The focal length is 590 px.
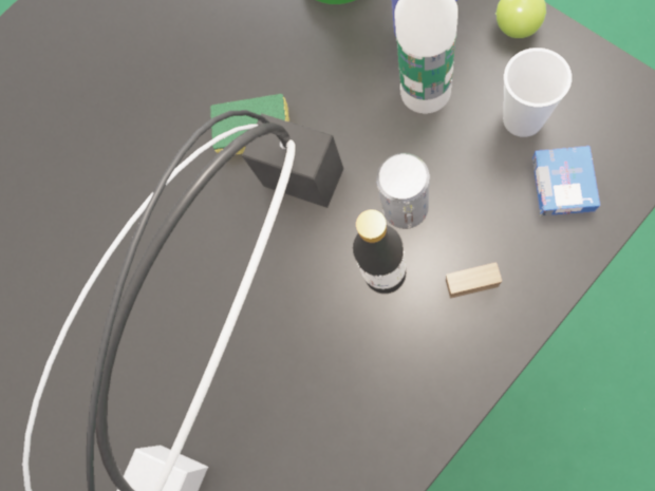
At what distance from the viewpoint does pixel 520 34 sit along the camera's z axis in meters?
0.861

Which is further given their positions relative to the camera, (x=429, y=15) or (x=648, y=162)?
(x=648, y=162)

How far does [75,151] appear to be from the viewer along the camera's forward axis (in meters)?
0.961

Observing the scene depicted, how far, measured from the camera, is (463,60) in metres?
0.899

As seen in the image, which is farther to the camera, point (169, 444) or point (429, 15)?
point (169, 444)

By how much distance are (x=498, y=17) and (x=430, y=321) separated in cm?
46.2

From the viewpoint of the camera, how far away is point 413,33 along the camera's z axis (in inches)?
27.83

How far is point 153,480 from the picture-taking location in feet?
2.398

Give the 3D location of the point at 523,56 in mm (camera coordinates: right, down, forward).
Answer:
(258, -249, 767)

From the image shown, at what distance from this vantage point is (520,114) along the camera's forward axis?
0.780 metres

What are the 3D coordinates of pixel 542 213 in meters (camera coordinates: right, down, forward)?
(0.298, -0.044, 0.807)

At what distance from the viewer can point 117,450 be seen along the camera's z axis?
82.4 cm

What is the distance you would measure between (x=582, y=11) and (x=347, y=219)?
51.57 inches

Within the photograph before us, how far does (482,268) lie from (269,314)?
0.984 ft

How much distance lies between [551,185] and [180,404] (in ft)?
1.945

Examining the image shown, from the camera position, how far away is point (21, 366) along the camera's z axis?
0.878m

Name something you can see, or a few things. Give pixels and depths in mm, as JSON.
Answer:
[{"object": "bottle", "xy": [379, 253], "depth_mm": 661}, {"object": "cup", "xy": [532, 86], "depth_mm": 826}, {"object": "can", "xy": [404, 190], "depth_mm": 729}]
